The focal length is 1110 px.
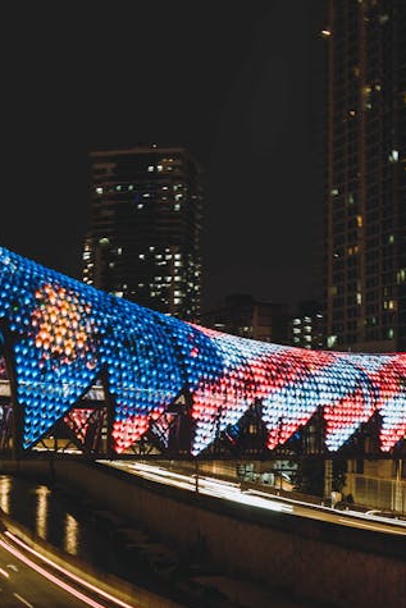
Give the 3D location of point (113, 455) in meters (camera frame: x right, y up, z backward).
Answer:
(-6.39, -10.77, -78.40)

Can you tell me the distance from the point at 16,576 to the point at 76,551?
13220 mm

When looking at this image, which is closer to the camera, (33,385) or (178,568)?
(178,568)

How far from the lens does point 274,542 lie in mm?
50389

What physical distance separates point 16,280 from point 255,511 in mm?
29922

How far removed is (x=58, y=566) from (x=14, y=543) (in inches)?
391

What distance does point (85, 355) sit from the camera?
77.4 meters

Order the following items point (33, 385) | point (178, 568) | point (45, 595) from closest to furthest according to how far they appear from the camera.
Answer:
point (45, 595) → point (178, 568) → point (33, 385)

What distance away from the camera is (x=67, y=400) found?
7444 cm

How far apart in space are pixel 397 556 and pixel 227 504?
1670cm

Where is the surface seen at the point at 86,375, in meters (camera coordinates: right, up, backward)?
(-8.09, -4.99, -76.61)

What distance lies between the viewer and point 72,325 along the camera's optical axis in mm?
77583

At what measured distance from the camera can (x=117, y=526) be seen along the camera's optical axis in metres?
72.5

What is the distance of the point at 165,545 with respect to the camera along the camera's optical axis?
65.1 metres

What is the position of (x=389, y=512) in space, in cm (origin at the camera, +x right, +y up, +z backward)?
(1178, -1319, -6969)

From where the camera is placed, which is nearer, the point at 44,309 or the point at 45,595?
the point at 45,595

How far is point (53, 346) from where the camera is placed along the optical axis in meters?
74.8

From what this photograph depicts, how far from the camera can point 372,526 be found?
60664 mm

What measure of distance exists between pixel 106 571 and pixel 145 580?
201 cm

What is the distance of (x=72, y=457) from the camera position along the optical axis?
71074 mm

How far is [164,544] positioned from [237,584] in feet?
52.5

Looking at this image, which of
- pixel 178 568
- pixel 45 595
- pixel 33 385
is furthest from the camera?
pixel 33 385
